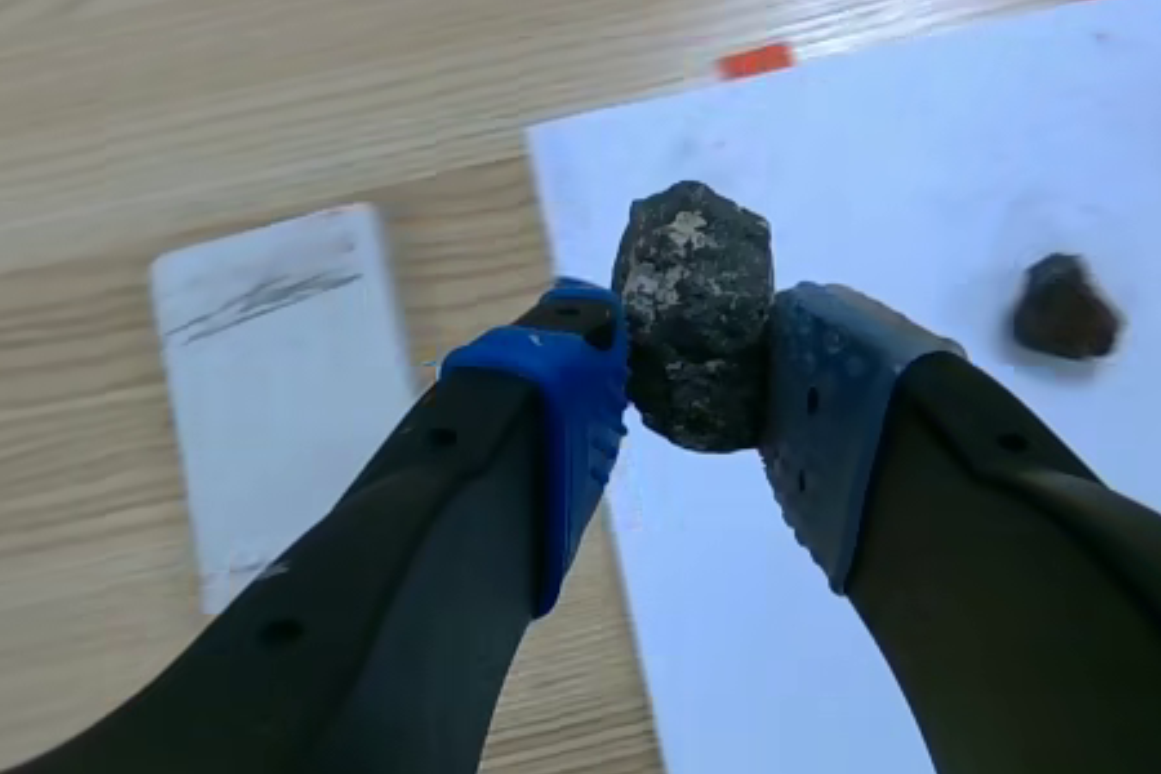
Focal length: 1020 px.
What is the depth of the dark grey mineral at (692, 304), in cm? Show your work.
Physical size ≈ 3.8 cm
Edge pixels: (692, 181), (692, 447)
Size in pixels = 447 − 181 = 266 px
Distance from the camera = focal length × physical size / size in pixels = 1020 × 3.8 / 266 = 14.6 cm
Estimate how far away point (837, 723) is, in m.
0.245
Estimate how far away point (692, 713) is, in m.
0.247
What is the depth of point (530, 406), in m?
0.113
